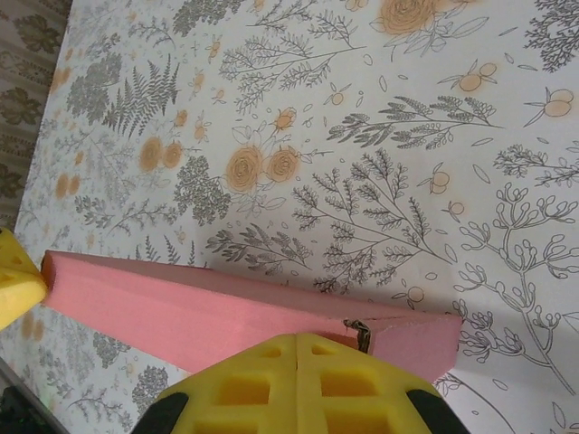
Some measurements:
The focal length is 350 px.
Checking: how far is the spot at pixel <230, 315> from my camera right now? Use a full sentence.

From the look of it, the spot at pixel <230, 315> is 4.4 inches from the camera.

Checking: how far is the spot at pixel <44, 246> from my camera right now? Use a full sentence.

From the look of it, the spot at pixel <44, 246> is 20.1 inches from the camera.

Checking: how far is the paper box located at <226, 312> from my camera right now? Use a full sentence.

From the look of it, the paper box located at <226, 312> is 4.5 inches from the camera.

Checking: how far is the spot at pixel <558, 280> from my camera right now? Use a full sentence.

From the look of it, the spot at pixel <558, 280> is 6.7 inches from the camera.

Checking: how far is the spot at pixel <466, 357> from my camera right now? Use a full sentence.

From the look of it, the spot at pixel <466, 357> is 7.3 inches from the camera.

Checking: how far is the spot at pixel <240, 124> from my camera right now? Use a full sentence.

From the look of it, the spot at pixel <240, 124> is 12.5 inches from the camera.

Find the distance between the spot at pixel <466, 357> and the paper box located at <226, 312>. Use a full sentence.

The real-world distance between the spot at pixel <466, 357> and the paper box located at <226, 312> is approximately 5.6 inches.

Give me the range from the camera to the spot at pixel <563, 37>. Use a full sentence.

From the look of it, the spot at pixel <563, 37> is 7.3 inches from the camera.

